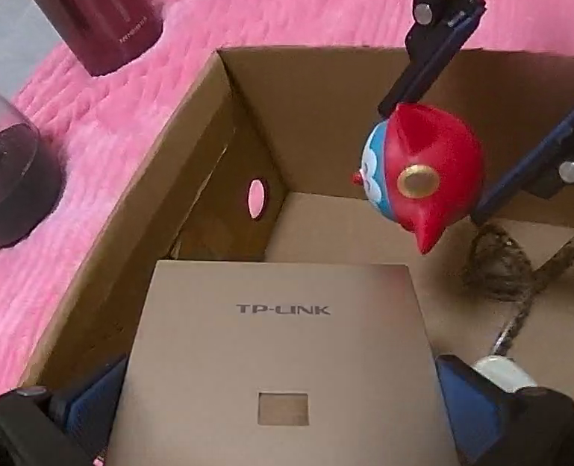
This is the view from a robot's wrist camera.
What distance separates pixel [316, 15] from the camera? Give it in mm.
Somewhere near 506 mm.
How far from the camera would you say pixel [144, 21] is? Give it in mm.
Around 589 mm.
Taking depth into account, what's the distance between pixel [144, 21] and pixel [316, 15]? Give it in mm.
I get 209 mm.
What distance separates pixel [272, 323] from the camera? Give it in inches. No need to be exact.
Somewhere near 6 in.
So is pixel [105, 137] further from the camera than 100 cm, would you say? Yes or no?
No.
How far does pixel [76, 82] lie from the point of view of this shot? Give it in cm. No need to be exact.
62 cm, roughly.
